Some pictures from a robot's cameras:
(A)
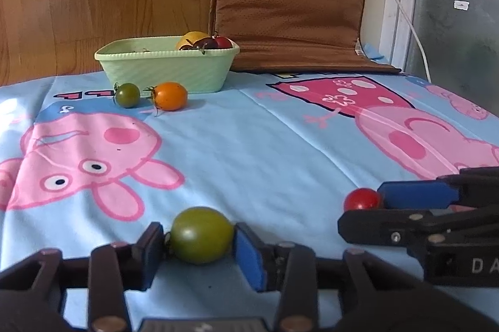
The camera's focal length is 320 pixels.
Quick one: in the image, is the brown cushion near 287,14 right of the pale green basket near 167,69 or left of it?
right
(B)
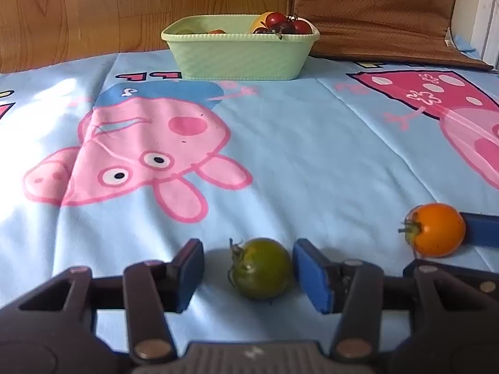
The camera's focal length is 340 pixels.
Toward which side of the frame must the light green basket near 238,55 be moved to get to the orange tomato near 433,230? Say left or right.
right
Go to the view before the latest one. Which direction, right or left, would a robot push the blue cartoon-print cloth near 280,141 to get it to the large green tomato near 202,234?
left
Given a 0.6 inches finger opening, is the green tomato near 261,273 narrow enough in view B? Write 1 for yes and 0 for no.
0
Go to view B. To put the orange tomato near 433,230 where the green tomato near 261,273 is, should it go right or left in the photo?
left
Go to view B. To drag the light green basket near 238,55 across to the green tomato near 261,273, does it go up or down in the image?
down
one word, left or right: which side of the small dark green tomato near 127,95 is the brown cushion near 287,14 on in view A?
right
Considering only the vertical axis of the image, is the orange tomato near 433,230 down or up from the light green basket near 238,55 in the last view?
down
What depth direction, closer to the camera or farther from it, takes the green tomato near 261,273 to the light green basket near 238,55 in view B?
farther
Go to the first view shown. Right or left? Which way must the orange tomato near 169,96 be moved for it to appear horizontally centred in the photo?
right
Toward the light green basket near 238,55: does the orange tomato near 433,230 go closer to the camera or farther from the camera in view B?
farther
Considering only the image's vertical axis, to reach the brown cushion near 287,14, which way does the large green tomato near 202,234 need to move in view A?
up
